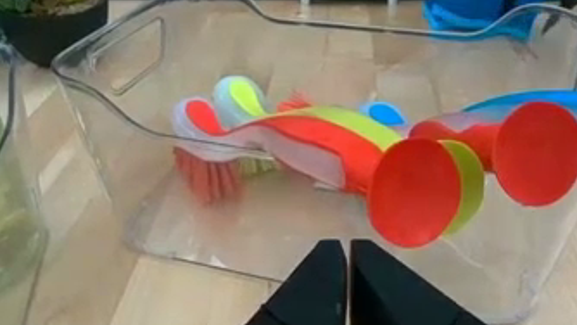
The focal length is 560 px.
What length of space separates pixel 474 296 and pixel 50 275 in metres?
0.215

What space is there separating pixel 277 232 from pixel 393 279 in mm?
234

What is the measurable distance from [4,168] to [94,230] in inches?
3.64

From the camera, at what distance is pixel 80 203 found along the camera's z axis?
0.347 m

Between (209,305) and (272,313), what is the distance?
20.8 centimetres

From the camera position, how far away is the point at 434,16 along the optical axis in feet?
1.964

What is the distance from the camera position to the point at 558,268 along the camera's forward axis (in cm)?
29.2

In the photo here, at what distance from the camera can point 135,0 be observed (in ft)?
2.291

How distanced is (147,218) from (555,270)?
22.6cm

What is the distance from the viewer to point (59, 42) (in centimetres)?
50.1

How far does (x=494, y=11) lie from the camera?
574 millimetres

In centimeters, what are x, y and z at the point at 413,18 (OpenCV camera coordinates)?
(14.2, -16.3, 63.4)

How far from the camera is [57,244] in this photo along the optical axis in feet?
1.028

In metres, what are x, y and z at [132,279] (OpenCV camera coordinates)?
(-0.081, 0.061, 0.290)

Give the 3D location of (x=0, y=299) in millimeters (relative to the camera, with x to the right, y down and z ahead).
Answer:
(-138, 66, 268)

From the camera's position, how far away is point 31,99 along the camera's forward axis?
1.549 feet

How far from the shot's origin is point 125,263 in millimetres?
300

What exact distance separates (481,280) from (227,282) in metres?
0.125
